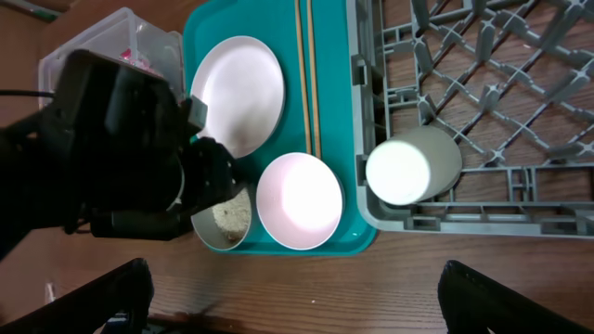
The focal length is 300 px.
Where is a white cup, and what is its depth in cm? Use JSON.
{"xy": [408, 167], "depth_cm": 25.0}
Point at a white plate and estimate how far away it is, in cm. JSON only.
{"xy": [237, 93], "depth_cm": 47.4}
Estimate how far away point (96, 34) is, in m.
0.524
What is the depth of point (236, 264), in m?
0.484
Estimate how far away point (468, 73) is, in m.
0.311
